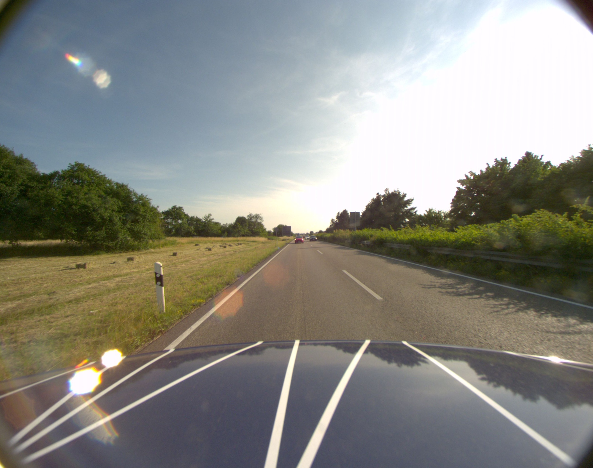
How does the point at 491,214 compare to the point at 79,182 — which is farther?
the point at 491,214

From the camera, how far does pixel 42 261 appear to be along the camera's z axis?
56.4 feet

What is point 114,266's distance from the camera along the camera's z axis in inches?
546

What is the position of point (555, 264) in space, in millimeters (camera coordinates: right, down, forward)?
(6298, 695, 5087)

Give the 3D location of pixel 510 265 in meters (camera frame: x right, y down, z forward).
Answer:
(6.68, 0.91, 6.52)

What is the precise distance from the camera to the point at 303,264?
11.6 meters

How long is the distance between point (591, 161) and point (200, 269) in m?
32.5

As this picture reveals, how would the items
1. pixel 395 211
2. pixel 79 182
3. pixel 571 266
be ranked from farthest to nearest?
pixel 395 211
pixel 79 182
pixel 571 266

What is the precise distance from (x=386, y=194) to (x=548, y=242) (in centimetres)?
7014

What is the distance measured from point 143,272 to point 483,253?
1646 cm

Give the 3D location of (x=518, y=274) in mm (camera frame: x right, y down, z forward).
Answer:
(6816, 1174, 6433)

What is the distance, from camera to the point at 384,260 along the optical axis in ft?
40.0

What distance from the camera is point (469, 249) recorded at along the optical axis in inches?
315

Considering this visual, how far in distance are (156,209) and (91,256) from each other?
8766mm

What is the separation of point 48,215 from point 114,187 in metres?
8.86

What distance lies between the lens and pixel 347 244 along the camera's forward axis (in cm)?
2568

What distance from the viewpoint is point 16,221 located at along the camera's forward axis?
19815 mm

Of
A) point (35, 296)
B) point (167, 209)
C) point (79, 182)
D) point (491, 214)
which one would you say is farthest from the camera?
point (167, 209)

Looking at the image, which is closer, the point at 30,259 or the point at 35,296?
the point at 35,296

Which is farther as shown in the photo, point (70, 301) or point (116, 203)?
point (116, 203)

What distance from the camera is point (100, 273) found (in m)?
11.4

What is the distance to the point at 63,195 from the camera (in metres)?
22.5

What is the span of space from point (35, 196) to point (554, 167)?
54849 millimetres
